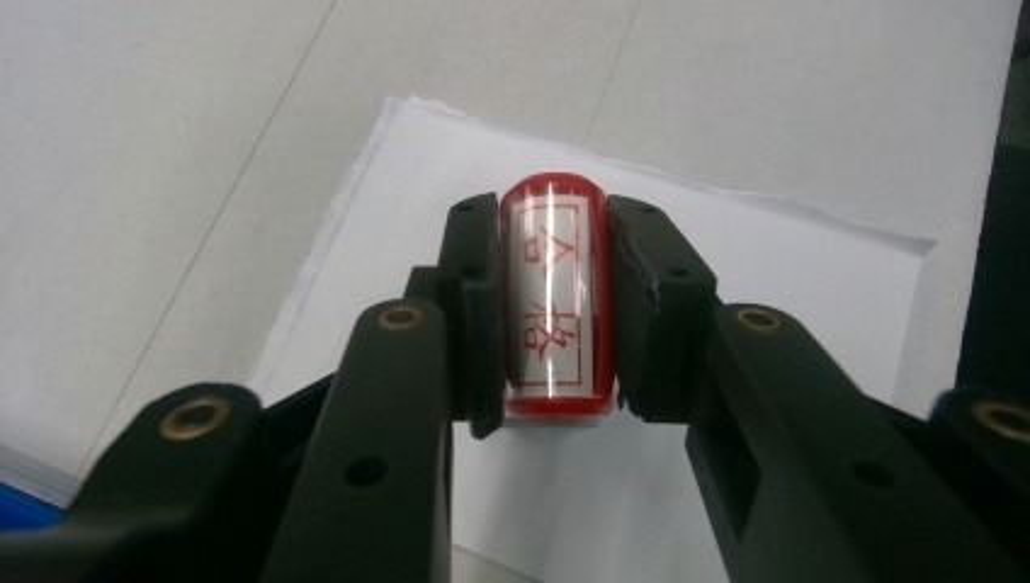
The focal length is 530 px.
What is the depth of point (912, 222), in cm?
14.1
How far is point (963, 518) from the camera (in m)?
0.05
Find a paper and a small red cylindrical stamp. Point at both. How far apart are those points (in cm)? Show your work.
Paper: pixel (581, 508), depth ≈ 12.6 cm
Small red cylindrical stamp: pixel (552, 207), depth ≈ 10.7 cm
Gap across the image ≈ 6.9 cm
Depth gap = 12.6 − 10.7 = 1.9 cm
Total distance = √(gap across the image² + depth gap²) = √(6.9² + 1.9²) = 7.2 cm
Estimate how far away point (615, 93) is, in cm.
15.5
